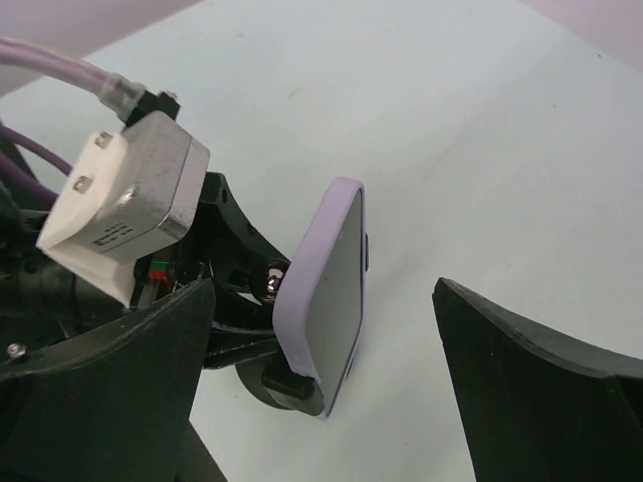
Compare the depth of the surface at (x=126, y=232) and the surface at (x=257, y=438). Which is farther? The surface at (x=257, y=438), by depth.
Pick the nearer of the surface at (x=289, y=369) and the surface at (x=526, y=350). That would be the surface at (x=526, y=350).
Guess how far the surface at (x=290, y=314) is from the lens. It's about 14.7 centimeters away.
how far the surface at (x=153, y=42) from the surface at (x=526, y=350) I get 63.7 centimeters.
